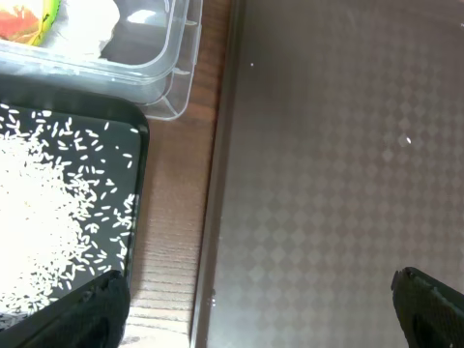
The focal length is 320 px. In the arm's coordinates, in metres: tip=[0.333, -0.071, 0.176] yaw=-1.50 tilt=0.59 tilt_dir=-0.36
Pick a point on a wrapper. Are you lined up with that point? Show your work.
Wrapper: at (5, 19)
Spot straight below the gripper: (200, 229)
Gap right in the picture ≈ -0.142 m
Gap up in the picture ≈ 0.149 m
Picture right, in the arm's axes = (cos(yaw), sin(yaw)) = (cos(-1.50), sin(-1.50)) = (0.071, -0.997)
Picture up, in the arm's axes = (-sin(yaw), cos(yaw)) = (0.997, 0.071)
Move = gap right × picture right + gap up × picture up = -0.142 × (0.071, -0.997) + 0.149 × (0.997, 0.071) = (0.138, 0.152) m
New position = tip + move = (0.333, -0.071) + (0.138, 0.152) = (0.471, 0.081) m
Length of the move = √(0.138² + 0.152²) = 0.205 m
Lined up (within 0.02 m)? 0.205 ≥ 0.02, so no
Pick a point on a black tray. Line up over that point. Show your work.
Black tray: at (135, 145)
Spot straight below the gripper: (200, 229)
Gap right in the picture ≈ -0.055 m
Gap up in the picture ≈ 0.069 m
Picture right, in the arm's axes = (cos(yaw), sin(yaw)) = (cos(-1.50), sin(-1.50)) = (0.071, -0.997)
Picture up, in the arm's axes = (-sin(yaw), cos(yaw)) = (0.997, 0.071)
Move = gap right × picture right + gap up × picture up = -0.055 × (0.071, -0.997) + 0.069 × (0.997, 0.071) = (0.065, 0.060) m
New position = tip + move = (0.333, -0.071) + (0.065, 0.060) = (0.398, -0.011) m
Length of the move = √(0.065² + 0.060²) = 0.088 m
Lined up to begin with (within 0.02 m)? 0.088 ≥ 0.02, so no
